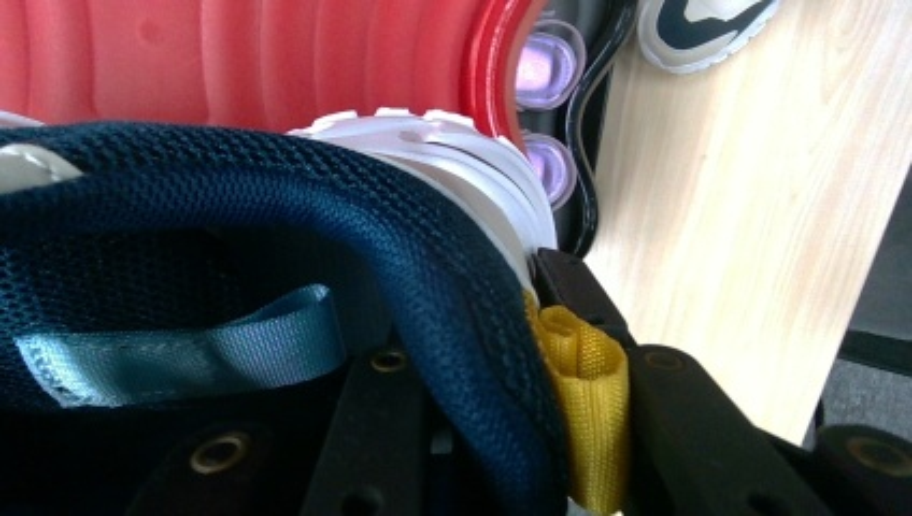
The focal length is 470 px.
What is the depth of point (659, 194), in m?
0.444
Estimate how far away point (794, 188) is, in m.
0.405
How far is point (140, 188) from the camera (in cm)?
6.8
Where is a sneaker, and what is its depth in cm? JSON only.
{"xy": [695, 31], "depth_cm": 36.7}
